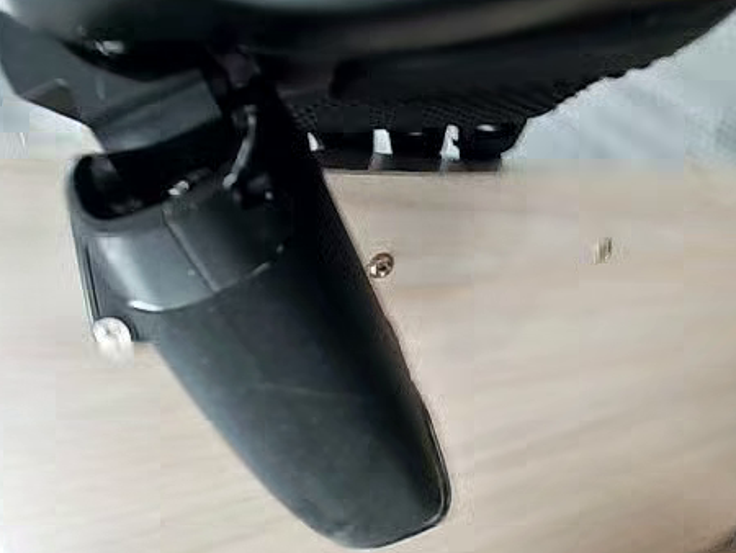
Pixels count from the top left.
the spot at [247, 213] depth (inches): 1.7
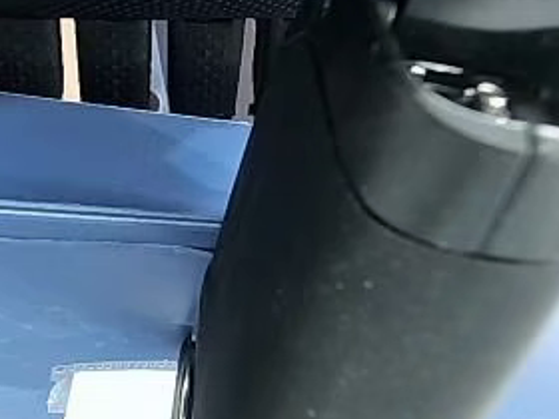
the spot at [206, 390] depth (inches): 3.6
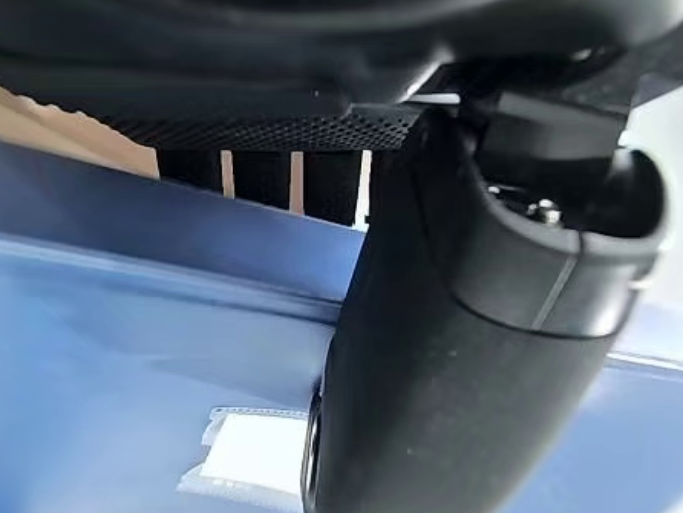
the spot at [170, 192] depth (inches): 4.4
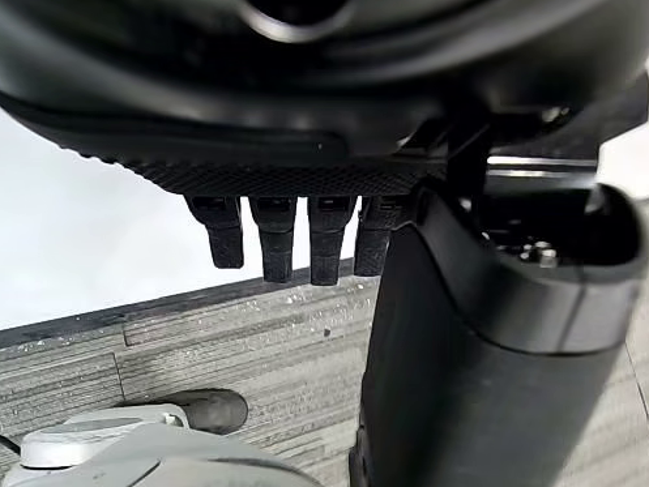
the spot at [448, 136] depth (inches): 2.5
